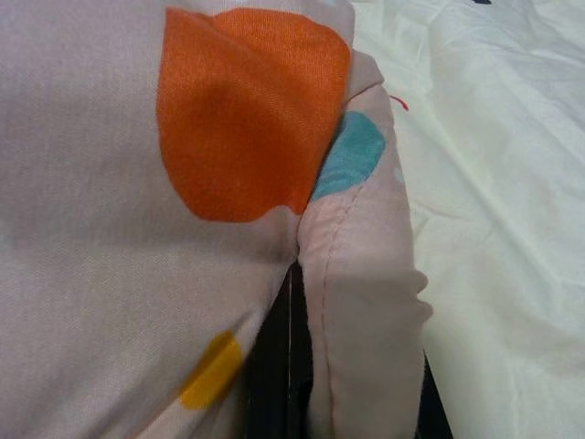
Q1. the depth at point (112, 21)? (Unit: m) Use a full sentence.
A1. Point (112, 21) is at a depth of 0.065 m.

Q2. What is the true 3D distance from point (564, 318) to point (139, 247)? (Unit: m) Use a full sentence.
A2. A straight line from point (564, 318) to point (139, 247) would be 0.158 m long.

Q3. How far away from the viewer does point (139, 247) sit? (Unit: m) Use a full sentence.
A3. The camera sees point (139, 247) at a depth of 0.069 m.

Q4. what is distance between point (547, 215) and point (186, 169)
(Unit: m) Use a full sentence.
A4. The actual distance between point (547, 215) and point (186, 169) is close to 0.164 m.

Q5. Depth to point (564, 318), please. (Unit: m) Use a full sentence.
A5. The camera is separated from point (564, 318) by 0.144 m.

